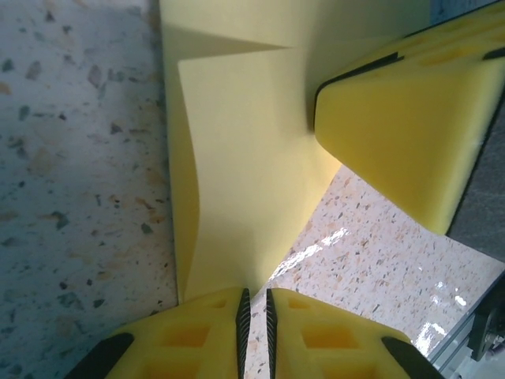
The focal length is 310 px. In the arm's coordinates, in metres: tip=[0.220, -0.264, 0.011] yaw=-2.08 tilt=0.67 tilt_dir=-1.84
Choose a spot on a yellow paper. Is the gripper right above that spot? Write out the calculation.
Yellow paper: pixel (248, 62)
Where the gripper would land: (252, 297)
Error right in the image ≈ -0.001 m
Error up in the image ≈ 0.067 m
Image right, in the arm's axes = (cos(yaw), sin(yaw)) = (cos(-2.08), sin(-2.08)) = (-0.487, -0.873)
Image up, in the arm's axes = (-sin(yaw), cos(yaw)) = (0.873, -0.487)
Move = error right × image right + error up × image up = -0.001 × (-0.487, -0.873) + 0.067 × (0.873, -0.487) = (0.059, -0.032) m
New position = tip + move = (0.220, -0.264) + (0.059, -0.032) = (0.279, -0.296) m
Distance to move = √(0.059² + (-0.032)²) = 0.067 m
Lined up (within 0.02 m)? 0.067 ≥ 0.02, so no
